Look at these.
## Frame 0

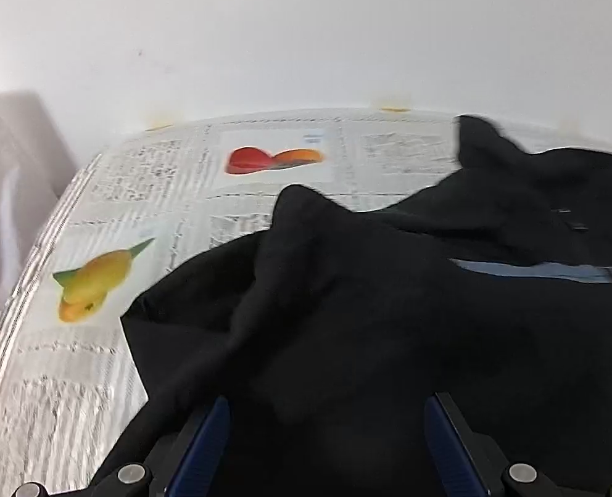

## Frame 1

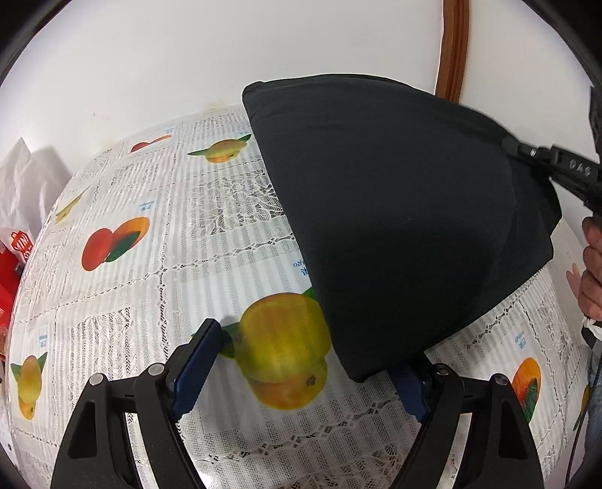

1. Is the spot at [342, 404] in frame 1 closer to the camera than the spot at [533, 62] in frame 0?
yes
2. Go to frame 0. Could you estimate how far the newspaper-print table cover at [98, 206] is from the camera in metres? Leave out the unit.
0.290
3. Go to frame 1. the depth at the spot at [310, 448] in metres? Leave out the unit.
0.086
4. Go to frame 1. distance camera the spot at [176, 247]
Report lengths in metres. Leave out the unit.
0.168
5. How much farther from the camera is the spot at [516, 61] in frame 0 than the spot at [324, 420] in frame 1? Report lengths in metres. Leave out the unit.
0.253
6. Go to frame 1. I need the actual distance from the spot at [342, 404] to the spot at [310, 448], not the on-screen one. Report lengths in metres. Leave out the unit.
0.029
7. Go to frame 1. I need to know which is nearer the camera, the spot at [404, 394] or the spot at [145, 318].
spot at [404, 394]
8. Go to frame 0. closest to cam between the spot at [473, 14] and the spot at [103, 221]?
spot at [103, 221]
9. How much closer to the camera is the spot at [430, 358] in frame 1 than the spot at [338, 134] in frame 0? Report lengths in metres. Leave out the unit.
0.243
